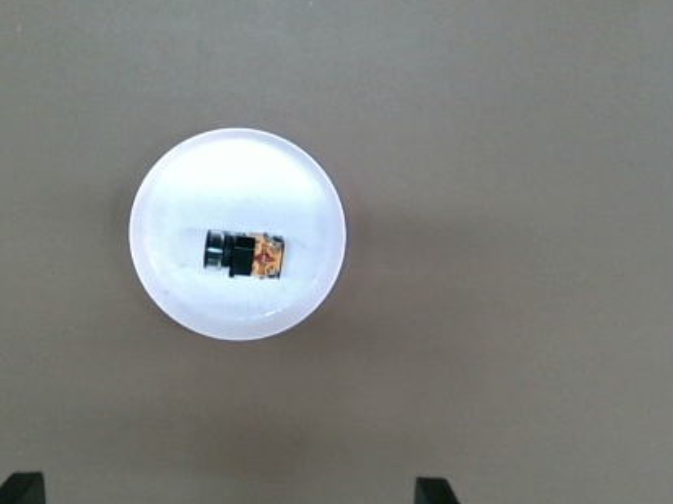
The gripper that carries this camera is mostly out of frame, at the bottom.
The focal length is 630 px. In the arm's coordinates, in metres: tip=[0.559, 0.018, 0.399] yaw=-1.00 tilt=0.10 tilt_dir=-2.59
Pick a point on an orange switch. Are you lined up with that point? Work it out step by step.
Orange switch: pixel (243, 254)
Going straight down, the gripper lands at: (260, 238)
Gap right in the picture ≈ -0.015 m
Gap up in the picture ≈ -0.012 m
Picture right, in the arm's axes = (cos(yaw), sin(yaw)) = (cos(-1.00), sin(-1.00)) = (0.540, -0.841)
Picture up, in the arm's axes = (-sin(yaw), cos(yaw)) = (0.841, 0.540)
Move = gap right × picture right + gap up × picture up = -0.015 × (0.540, -0.841) + (-0.012) × (0.841, 0.540) = (-0.018, 0.006) m
Target = tip + move = (0.559, 0.018) + (-0.018, 0.006) = (0.541, 0.024) m
Length of the move = √((-0.018)² + 0.006²) = 0.019 m
Lined up (within 0.02 m)? 0.019 < 0.02, so yes
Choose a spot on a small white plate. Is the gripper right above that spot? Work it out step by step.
Small white plate: pixel (178, 293)
Going straight down, the gripper lands at: (260, 238)
Gap right in the picture ≈ -0.074 m
Gap up in the picture ≈ -0.051 m
Picture right, in the arm's axes = (cos(yaw), sin(yaw)) = (cos(-1.00), sin(-1.00)) = (0.540, -0.841)
Picture up, in the arm's axes = (-sin(yaw), cos(yaw)) = (0.841, 0.540)
Move = gap right × picture right + gap up × picture up = -0.074 × (0.540, -0.841) + (-0.051) × (0.841, 0.540) = (-0.083, 0.035) m
Target = tip + move = (0.559, 0.018) + (-0.083, 0.035) = (0.476, 0.053) m
Length of the move = √((-0.083)² + 0.035²) = 0.090 m
Lined up (within 0.02 m)? 0.090 ≥ 0.02, so no
